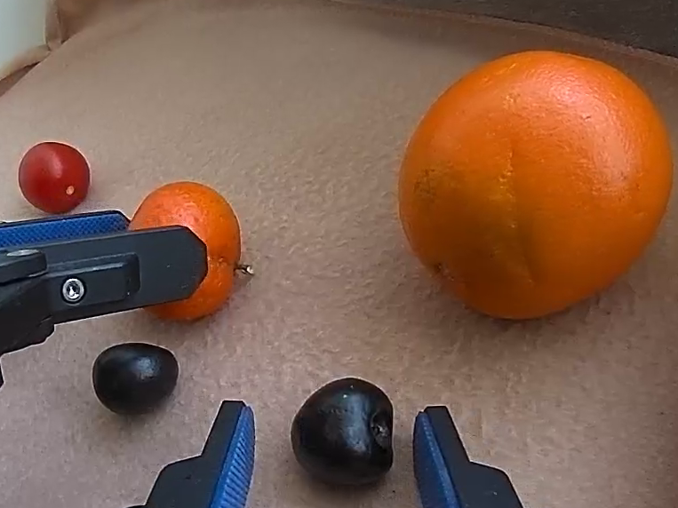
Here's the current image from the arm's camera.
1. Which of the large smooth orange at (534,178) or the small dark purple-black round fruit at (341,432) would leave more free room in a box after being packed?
The small dark purple-black round fruit
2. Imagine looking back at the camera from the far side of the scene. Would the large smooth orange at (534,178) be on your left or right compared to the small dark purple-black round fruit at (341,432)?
Left
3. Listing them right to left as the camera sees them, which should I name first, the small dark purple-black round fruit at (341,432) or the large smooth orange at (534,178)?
The large smooth orange
